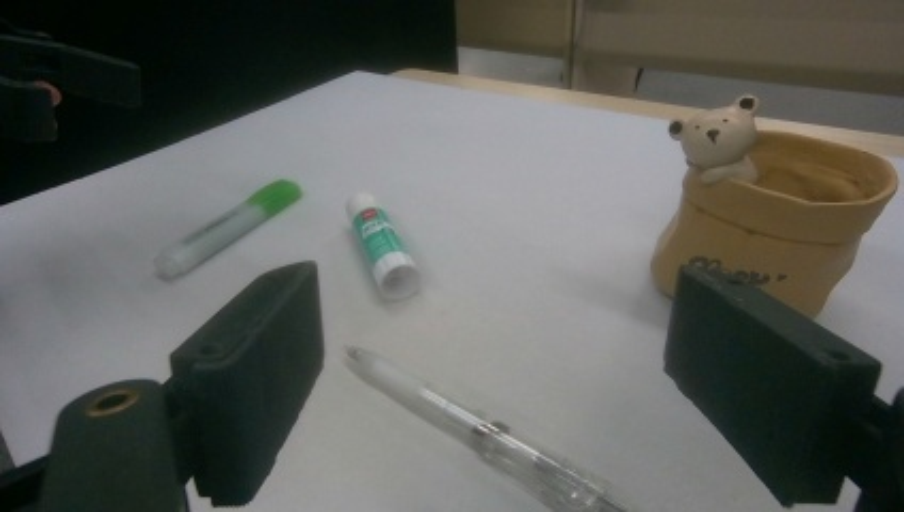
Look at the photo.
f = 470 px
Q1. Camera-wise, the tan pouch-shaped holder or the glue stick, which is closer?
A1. the tan pouch-shaped holder

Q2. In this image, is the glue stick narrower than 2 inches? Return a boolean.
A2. true

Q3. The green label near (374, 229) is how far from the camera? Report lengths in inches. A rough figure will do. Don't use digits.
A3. twelve inches

